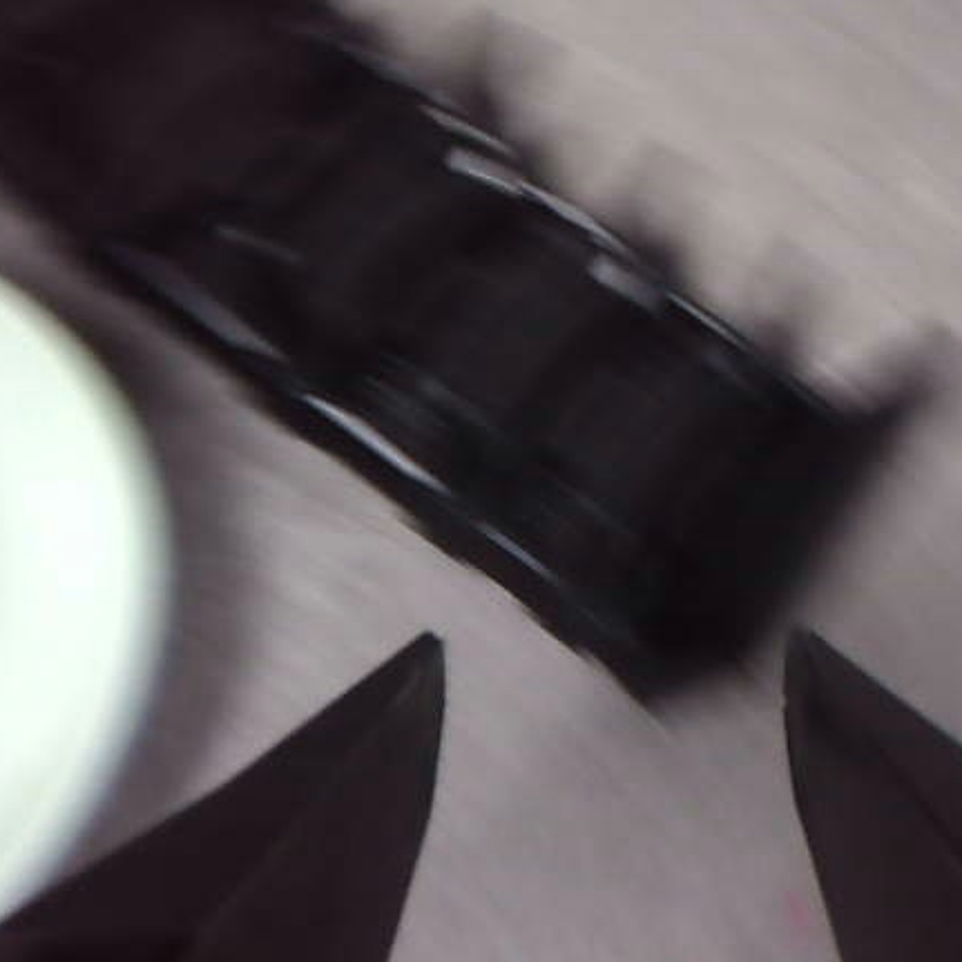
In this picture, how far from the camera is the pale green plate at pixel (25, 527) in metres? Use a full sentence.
In this image, the depth of the pale green plate at pixel (25, 527) is roughly 0.260 metres.
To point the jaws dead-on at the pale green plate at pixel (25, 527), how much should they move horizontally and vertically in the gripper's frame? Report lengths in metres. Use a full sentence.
In the gripper's frame, pointing the fingers straight at the pale green plate at pixel (25, 527) calls for a shift of 0.151 metres left and 0.047 metres down.
